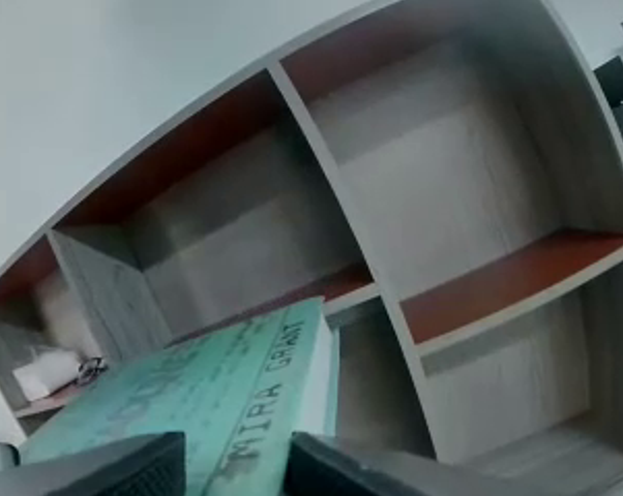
Prompt: Which is closer to where the photo was taken from, the surface at (174, 280) or the surface at (321, 27)? Tell me briefly.
Response: Closer: the surface at (321, 27)

Prompt: What's the z-distance of the surface at (36, 306) from the camera? Tell me briefly.
Response: It's roughly 44.6cm from the lens.

Prompt: Depth estimate for the surface at (210, 131), please. Tell me briefly.
Response: The depth is 31.1cm.

Prompt: Work out how far the surface at (303, 50) is from the camera's viewpoint. Tell me briefly.
Response: The depth is 25.3cm.

Prompt: Find the depth of the surface at (408, 360). Tell me briefly.
Response: About 26.1cm.

